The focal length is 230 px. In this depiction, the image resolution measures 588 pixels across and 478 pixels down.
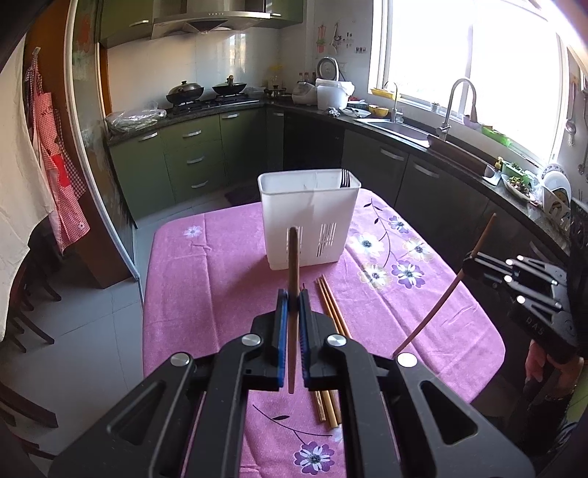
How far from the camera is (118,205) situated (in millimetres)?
1250

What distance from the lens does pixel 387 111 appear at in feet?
3.996

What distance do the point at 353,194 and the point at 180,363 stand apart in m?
0.303

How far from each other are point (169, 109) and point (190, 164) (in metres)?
0.626

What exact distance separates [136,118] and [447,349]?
1.939m

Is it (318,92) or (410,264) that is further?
(318,92)

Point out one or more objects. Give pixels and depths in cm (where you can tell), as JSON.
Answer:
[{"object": "pink flowered cloth", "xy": [206, 294], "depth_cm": 35.3}, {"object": "brown chopstick", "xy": [293, 265]}, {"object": "white slotted utensil holder", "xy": [311, 221], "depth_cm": 33.4}]

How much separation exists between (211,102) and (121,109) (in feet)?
2.800

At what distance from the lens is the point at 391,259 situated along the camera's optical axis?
0.424 metres

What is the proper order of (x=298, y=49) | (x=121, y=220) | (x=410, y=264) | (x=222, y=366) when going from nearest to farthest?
(x=222, y=366)
(x=410, y=264)
(x=121, y=220)
(x=298, y=49)

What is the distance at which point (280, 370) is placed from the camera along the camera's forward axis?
0.069 m

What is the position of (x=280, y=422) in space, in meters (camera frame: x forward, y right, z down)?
(0.210, -0.014, 0.221)

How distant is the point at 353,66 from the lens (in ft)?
4.434

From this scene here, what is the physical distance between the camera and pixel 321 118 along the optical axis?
3.897 feet

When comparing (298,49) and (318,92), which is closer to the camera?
(318,92)

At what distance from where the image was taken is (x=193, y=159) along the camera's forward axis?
1.577 metres

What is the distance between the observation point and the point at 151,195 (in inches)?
60.54

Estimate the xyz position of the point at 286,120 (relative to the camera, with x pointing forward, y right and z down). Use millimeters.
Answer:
(1484, -40, -880)
